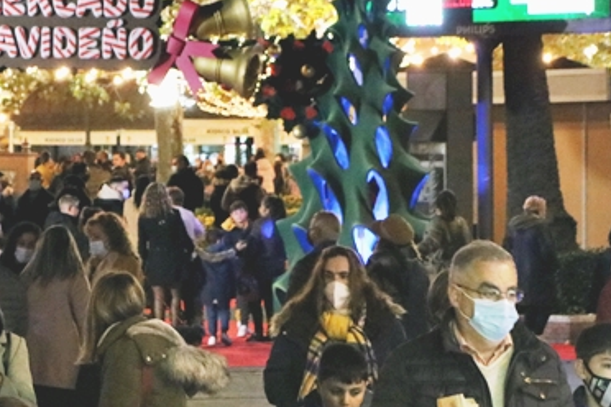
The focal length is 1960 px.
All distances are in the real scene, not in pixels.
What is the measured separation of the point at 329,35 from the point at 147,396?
11.8 m

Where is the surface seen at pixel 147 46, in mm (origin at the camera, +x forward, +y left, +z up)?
(18463, 1494, 1481)

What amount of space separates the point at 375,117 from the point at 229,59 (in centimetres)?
160

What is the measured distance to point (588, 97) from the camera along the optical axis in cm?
2625

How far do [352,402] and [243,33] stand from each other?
12.6m

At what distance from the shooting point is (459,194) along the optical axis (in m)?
26.3

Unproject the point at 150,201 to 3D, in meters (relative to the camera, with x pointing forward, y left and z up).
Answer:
(18.99, 1.50, 0.02)

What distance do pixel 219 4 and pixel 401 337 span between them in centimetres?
1046

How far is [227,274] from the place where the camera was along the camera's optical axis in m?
19.8

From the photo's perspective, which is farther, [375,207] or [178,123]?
[178,123]

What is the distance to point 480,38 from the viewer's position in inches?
754

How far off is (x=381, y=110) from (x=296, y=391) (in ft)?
33.8

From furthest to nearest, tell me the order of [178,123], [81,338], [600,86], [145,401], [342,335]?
1. [178,123]
2. [600,86]
3. [81,338]
4. [342,335]
5. [145,401]

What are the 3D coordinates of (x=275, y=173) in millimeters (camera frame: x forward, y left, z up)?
(35313, 547, 546)

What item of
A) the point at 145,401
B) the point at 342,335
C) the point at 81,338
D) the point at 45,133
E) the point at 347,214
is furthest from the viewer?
the point at 45,133

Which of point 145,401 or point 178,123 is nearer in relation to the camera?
point 145,401

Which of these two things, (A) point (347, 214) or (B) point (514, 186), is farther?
(B) point (514, 186)

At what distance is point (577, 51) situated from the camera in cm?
4703

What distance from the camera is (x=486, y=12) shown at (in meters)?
18.8

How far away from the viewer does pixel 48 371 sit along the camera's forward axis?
1051cm

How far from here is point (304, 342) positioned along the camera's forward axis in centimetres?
818

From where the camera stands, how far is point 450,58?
28.2 meters

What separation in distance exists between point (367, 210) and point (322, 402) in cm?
1139
